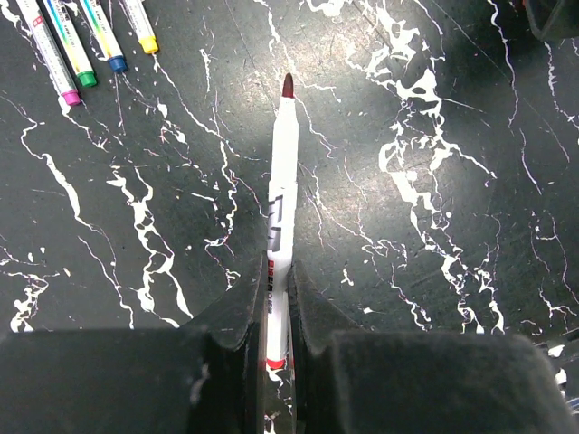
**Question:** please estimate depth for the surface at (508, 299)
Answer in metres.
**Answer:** 0.289 metres

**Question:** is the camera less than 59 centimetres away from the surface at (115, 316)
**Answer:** yep

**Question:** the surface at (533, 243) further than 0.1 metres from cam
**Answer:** yep

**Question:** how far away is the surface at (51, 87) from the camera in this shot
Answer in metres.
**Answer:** 0.238 metres

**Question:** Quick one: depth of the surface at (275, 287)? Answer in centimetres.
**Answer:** 13.1 centimetres

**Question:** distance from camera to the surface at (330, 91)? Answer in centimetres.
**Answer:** 24.4 centimetres

